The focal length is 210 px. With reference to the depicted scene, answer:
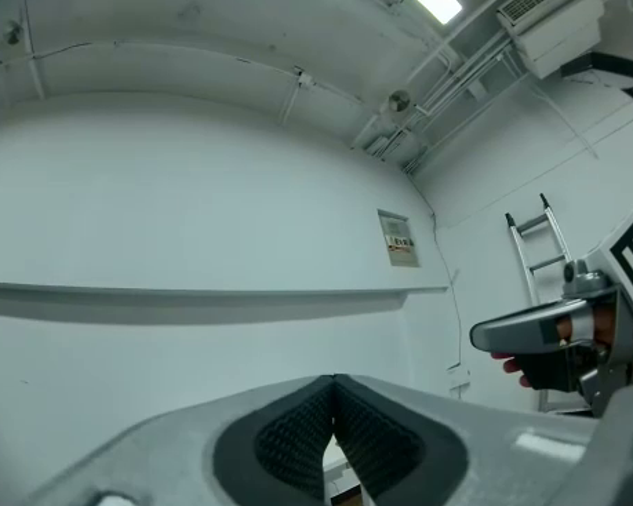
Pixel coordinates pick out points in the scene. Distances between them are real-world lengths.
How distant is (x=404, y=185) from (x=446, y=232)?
69.4 cm

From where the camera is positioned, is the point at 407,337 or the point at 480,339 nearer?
the point at 480,339

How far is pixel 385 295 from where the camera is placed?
5.259 feet

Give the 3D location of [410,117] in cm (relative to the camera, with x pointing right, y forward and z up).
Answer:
(85.9, 172.2, 131.5)

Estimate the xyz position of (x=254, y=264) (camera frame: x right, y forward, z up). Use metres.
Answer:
(-0.326, 1.075, -0.054)

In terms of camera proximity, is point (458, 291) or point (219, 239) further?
point (458, 291)

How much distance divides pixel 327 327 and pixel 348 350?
0.22m

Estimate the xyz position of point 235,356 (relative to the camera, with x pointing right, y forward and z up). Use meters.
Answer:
(-0.436, 0.976, -0.531)

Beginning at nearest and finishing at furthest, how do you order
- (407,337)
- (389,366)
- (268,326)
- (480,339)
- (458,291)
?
(480,339)
(268,326)
(389,366)
(407,337)
(458,291)

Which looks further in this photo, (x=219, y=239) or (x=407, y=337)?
(x=407, y=337)

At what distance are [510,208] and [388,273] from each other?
4.306 feet

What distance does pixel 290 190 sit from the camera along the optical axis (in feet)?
4.57

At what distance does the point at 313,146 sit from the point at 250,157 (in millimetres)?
611

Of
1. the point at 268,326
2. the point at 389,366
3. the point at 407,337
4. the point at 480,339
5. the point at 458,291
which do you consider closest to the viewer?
the point at 480,339

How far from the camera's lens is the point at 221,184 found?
118.4 cm

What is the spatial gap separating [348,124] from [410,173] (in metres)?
1.02

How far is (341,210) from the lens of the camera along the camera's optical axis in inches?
60.57

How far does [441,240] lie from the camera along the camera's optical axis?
6.547ft

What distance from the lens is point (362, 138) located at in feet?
6.45

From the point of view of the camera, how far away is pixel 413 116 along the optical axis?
1711mm

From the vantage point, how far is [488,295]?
4.881 ft

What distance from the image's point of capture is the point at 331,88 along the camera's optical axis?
145.1 cm

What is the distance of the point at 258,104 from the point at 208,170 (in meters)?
0.86
